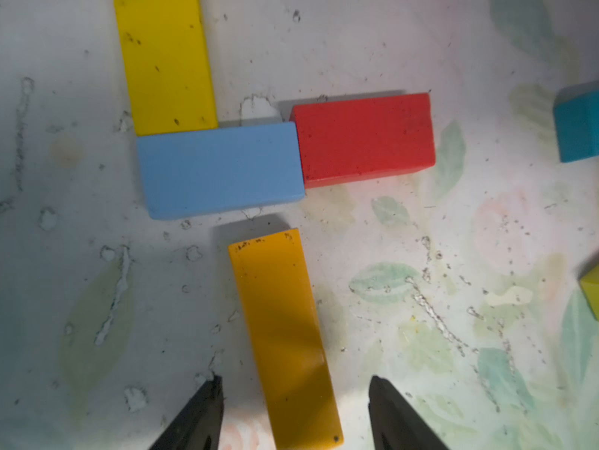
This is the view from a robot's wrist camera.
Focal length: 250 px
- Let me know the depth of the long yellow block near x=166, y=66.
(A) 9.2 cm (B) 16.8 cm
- A
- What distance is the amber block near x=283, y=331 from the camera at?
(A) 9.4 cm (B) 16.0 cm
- A
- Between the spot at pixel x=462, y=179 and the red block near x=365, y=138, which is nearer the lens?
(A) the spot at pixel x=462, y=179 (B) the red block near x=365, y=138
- B
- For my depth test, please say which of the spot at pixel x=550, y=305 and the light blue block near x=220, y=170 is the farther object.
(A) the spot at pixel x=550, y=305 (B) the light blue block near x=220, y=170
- A
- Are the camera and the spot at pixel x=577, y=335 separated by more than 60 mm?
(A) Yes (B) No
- A
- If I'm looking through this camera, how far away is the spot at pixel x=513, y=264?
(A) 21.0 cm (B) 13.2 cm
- B
